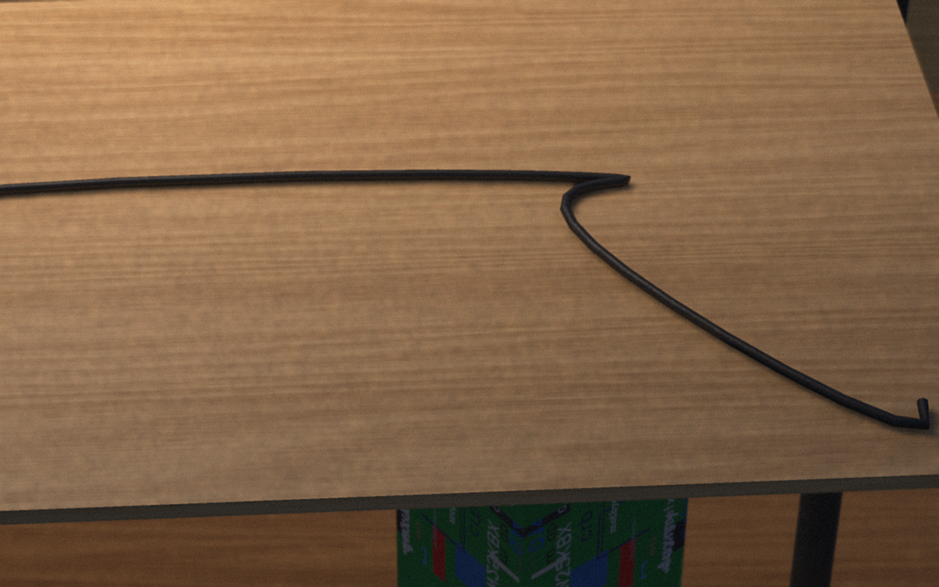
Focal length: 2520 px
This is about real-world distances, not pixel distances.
Kindly provide the distance between point x=664, y=513 and point x=868, y=354. A rough figure will do.

7 inches.

Which one is more distant from the lens: point x=688, y=545 or point x=594, y=569?

Point x=688, y=545.

What's the camera depth reading for point x=428, y=511? A rough figure will do.

34 inches.

Work out whether point x=664, y=513 or point x=802, y=527 is the more distant one.

Point x=802, y=527.

distance camera point x=868, y=354
A rough figure will do.

27 inches.

Find the distance between point x=494, y=147 and the camera. A rough figure will do.

30 inches.

